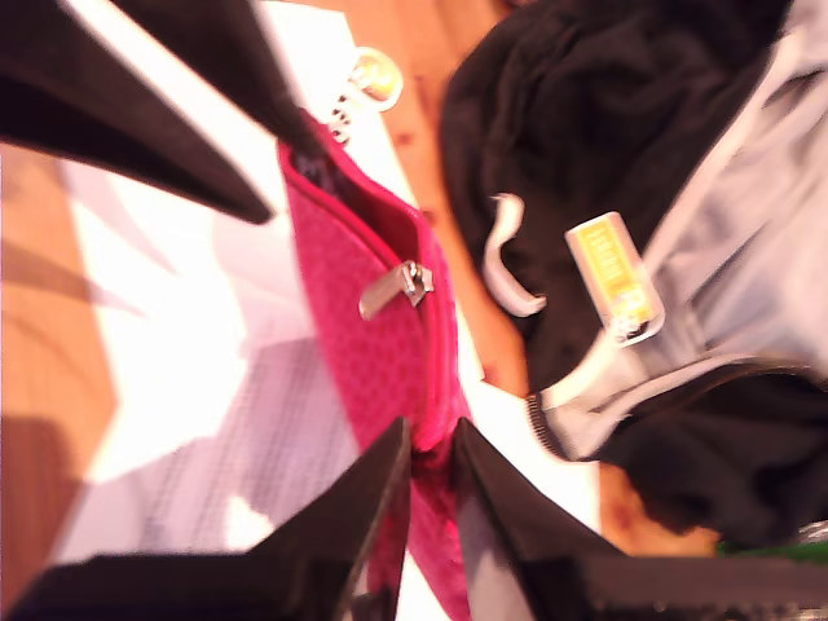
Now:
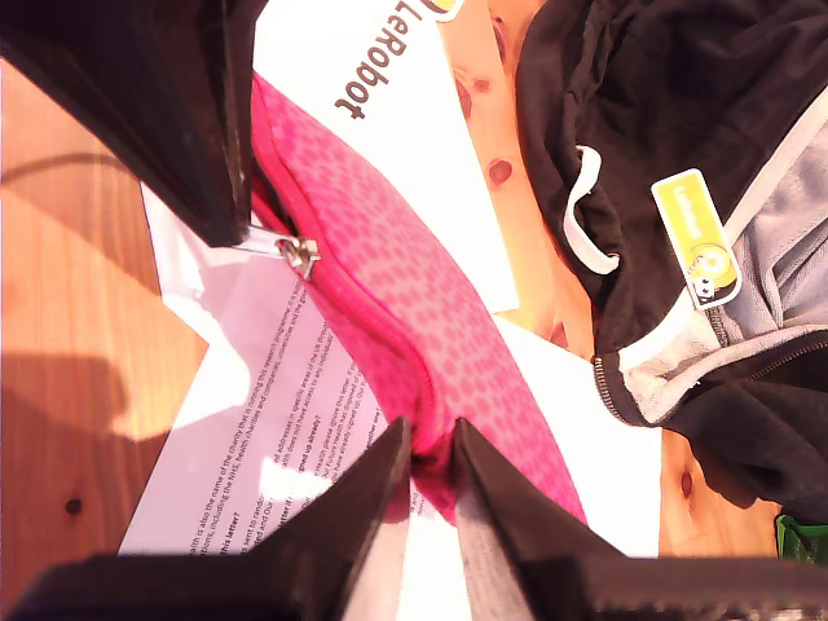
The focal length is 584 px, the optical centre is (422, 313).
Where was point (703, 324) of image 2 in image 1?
[628, 359]
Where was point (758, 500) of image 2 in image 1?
[696, 529]
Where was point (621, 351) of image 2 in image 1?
[553, 387]
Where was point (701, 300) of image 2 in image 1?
[628, 335]
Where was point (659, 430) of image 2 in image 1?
[594, 463]
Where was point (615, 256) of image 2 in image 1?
[542, 296]
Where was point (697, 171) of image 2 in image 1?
[616, 213]
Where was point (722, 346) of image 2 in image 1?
[648, 378]
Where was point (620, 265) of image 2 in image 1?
[547, 305]
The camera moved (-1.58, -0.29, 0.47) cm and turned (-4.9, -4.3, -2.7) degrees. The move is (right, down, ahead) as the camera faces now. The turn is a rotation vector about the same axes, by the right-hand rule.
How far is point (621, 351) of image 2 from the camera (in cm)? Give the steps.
Same point in image 1: (553, 387)
Lens distortion: small
Corrected for the turn = (553, 387) rotated by (4.9, 4.3, 2.7) degrees = (596, 345)
Disparity in x = 596 - 621 = -25 px
Pixels from centre = 596 - 422 = 174 px
Depth = (focal length · move right - pixels from centre · move ahead) / disparity = (584 · (-1.58) - 174 · 0.47) / (-25) = (-922.72 - 81.78) / (-25) = -1004.5 / (-25) = 40.2 cm
